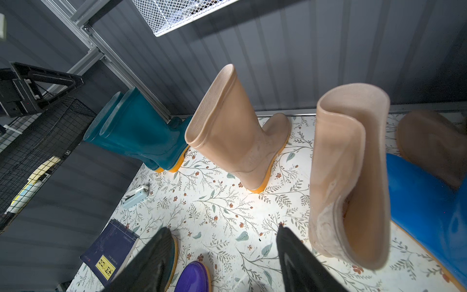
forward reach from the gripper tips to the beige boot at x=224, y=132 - 0.202m
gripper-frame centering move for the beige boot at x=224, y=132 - left: 0.005m / down: 0.024m
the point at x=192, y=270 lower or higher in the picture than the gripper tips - lower
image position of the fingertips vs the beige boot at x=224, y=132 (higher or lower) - lower
